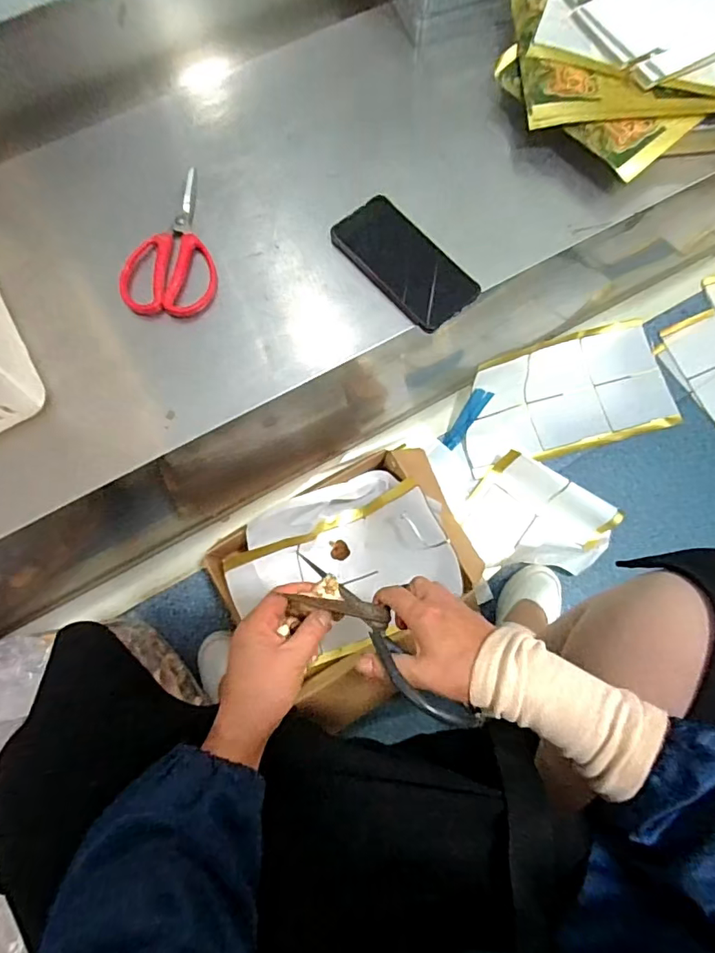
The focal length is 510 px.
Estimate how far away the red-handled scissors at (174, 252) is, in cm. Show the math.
Edges: (196, 181), (119, 292)
Actual size across the line of sight: about 14.4 cm
Apparent size = sqrt((196 - 119)^2 + (292 - 181)^2) = 135 px
Depth = focal length * actual size / apparent size = 510 * 14.4 / 135 = 54.4 cm
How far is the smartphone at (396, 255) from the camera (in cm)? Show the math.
Edges: (353, 212), (457, 315)
Actual size across the line of sight: about 15.6 cm
Apparent size = sqrt((457 - 353)^2 + (315 - 212)^2) = 146 px
Depth = focal length * actual size / apparent size = 510 * 15.6 / 146 = 54.5 cm
